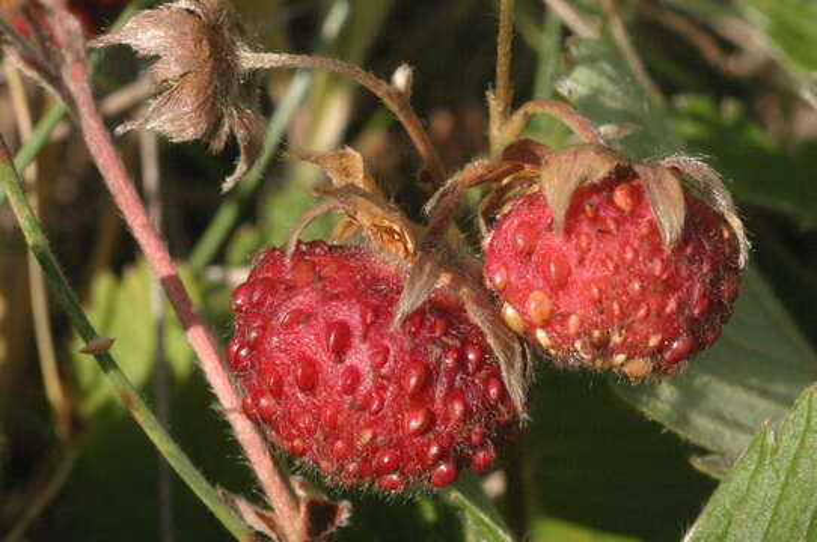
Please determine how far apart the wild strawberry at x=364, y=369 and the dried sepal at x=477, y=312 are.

6 millimeters

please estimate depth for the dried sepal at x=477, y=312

72 millimeters

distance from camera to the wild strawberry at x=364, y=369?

70 millimeters

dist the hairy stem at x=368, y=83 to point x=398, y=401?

15 millimeters

